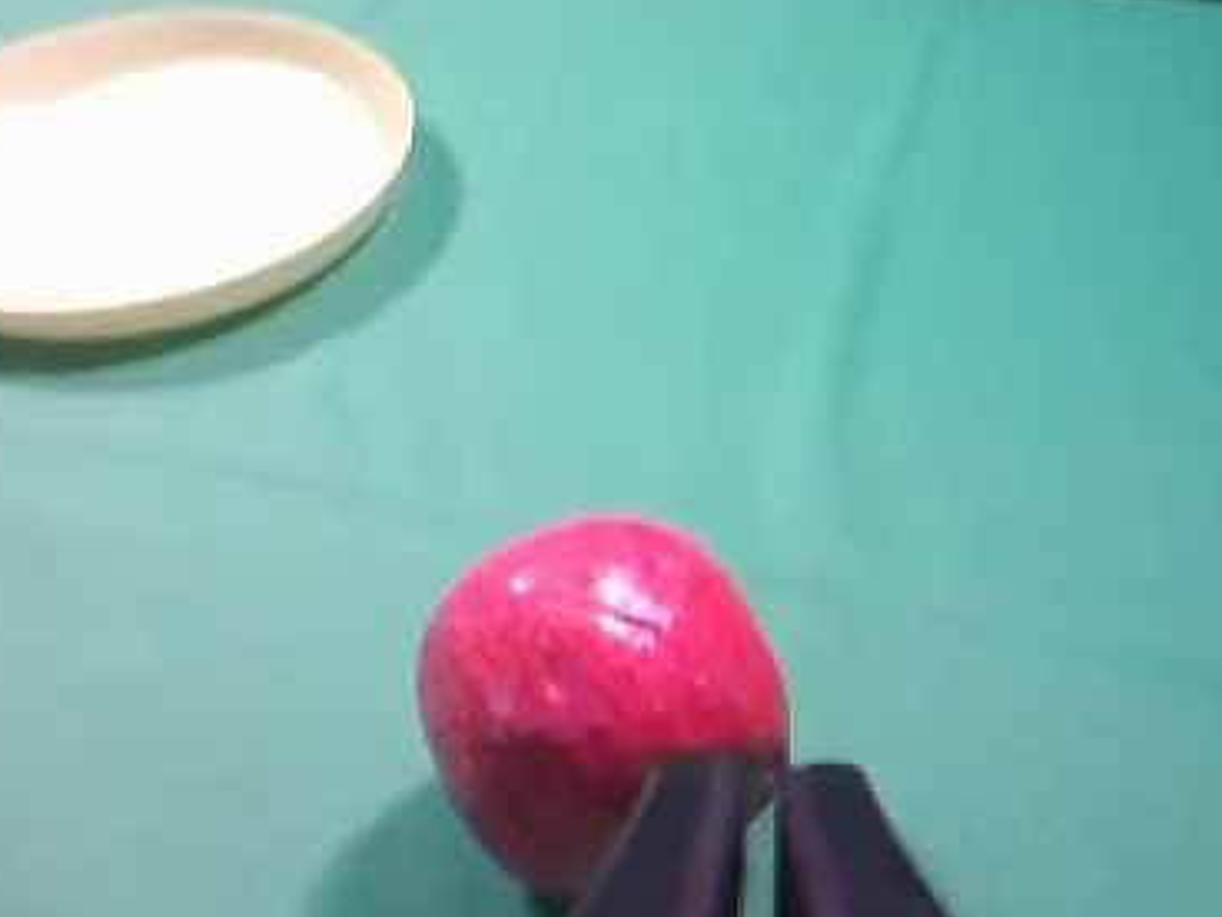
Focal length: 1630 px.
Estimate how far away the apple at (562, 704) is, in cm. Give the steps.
Physical size ~ 7.1 cm
Edges: (449, 784), (734, 584)
Size in the image = sqrt((734 - 449)**2 + (784 - 584)**2) = 348 px
Distance = focal length * physical size / size in the image = 1630 * 7.1 / 348 = 33.3 cm
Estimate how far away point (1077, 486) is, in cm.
46.0
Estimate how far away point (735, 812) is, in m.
0.11
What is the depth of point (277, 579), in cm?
43.8
